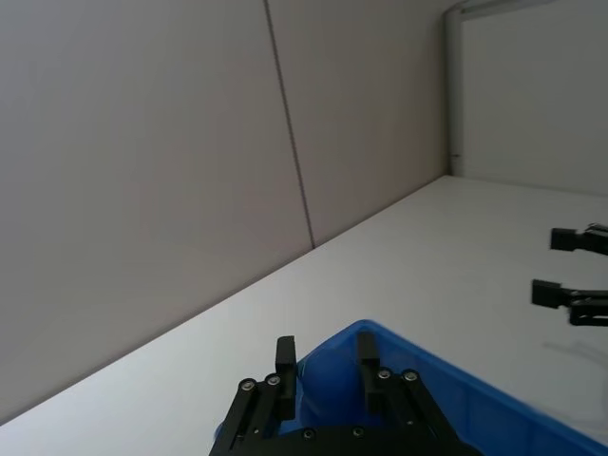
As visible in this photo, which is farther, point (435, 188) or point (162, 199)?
point (435, 188)

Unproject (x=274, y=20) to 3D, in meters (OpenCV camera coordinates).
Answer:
(-0.045, -0.291, 0.535)

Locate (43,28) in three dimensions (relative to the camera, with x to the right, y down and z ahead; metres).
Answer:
(-0.264, -0.196, 0.373)

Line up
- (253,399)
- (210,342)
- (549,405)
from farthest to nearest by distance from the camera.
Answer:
(210,342) → (549,405) → (253,399)

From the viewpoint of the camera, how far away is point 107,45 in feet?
1.350

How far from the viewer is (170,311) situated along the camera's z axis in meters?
0.525

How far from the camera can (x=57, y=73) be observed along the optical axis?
0.388 meters

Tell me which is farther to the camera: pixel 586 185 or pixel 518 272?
pixel 586 185

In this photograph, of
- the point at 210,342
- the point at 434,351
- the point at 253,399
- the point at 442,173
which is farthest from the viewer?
the point at 442,173

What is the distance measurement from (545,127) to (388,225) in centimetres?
34.1

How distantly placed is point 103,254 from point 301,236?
0.316m

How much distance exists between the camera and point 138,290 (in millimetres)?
490

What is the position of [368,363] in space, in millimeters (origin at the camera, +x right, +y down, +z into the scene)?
(27, 61, 161)

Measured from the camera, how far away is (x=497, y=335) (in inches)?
16.58

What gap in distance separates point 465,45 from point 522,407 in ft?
2.266

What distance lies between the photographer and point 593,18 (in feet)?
1.902

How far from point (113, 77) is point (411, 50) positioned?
547 mm

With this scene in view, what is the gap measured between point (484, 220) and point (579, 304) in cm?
44.7

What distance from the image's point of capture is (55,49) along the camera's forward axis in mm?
383

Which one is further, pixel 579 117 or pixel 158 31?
pixel 579 117

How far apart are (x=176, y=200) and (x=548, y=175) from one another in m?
0.679

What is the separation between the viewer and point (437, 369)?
0.307 metres

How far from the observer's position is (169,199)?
1.615ft
